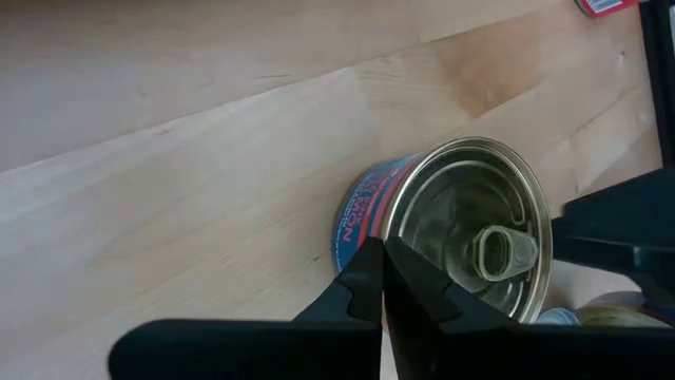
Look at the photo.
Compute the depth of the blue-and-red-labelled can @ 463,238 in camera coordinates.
125 millimeters

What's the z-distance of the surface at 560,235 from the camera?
168 millimeters

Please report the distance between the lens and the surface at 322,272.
132 millimeters

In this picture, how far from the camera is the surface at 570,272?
239 millimeters

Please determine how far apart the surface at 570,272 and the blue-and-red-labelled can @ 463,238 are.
169 millimeters

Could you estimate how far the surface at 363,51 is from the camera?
139 millimeters

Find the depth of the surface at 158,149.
102 millimeters

